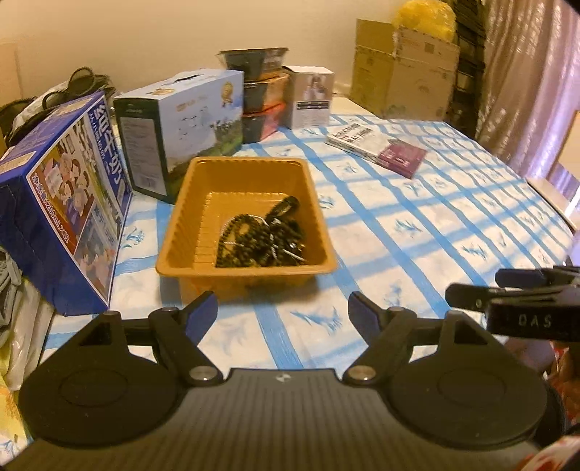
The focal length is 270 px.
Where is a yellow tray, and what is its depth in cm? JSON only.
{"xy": [220, 188], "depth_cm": 49.1}
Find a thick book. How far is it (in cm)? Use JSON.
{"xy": [385, 151], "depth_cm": 65.2}
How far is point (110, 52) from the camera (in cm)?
80.6
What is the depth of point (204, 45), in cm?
96.5
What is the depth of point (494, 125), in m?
1.381
